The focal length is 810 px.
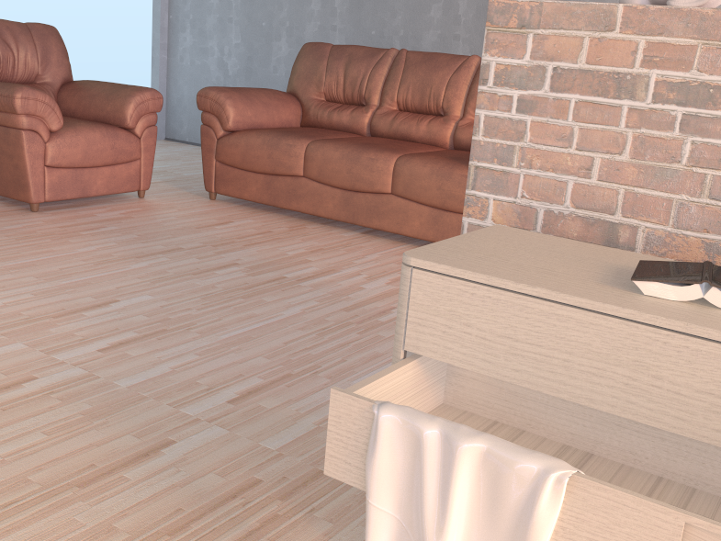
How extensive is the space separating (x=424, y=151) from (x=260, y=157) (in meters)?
0.91

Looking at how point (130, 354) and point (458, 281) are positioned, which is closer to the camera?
point (458, 281)

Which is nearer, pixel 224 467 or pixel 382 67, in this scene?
pixel 224 467

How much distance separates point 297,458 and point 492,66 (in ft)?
3.22

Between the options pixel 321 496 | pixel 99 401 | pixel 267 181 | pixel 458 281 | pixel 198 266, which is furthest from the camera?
pixel 267 181

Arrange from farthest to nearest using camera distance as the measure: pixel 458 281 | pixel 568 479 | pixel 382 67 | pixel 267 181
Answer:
1. pixel 382 67
2. pixel 267 181
3. pixel 458 281
4. pixel 568 479

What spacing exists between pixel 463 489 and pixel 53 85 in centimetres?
433

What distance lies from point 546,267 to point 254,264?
91.5 inches

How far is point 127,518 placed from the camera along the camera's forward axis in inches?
63.5

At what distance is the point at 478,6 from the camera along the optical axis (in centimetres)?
551

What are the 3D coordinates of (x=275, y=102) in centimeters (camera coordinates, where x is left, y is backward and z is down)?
(52, -496, -102)

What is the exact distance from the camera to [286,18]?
21.1 feet

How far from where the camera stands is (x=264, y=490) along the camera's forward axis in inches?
69.2

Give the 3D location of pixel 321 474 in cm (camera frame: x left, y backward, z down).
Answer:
(9, -184, 46)

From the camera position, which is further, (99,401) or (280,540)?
(99,401)

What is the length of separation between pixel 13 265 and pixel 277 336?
122 cm

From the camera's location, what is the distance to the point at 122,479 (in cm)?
175

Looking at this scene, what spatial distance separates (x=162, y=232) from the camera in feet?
12.9

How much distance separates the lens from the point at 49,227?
12.6 ft

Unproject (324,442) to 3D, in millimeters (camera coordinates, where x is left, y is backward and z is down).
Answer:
(87, -1993, 420)

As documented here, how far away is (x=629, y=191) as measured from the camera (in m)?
1.56

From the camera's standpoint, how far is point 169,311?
9.28ft

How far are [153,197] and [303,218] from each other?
910mm
